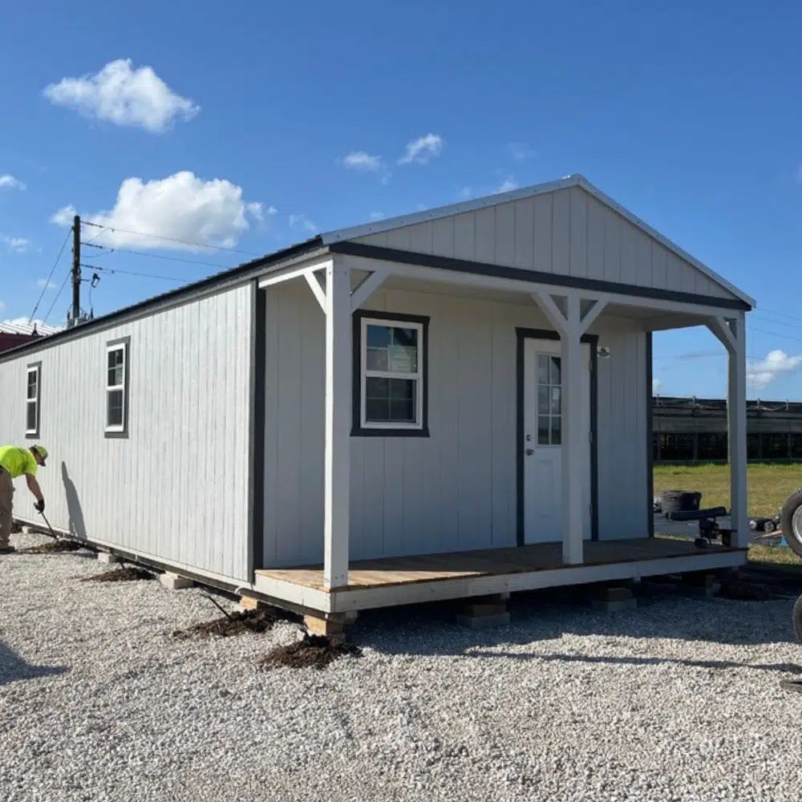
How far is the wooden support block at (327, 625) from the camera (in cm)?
616.0
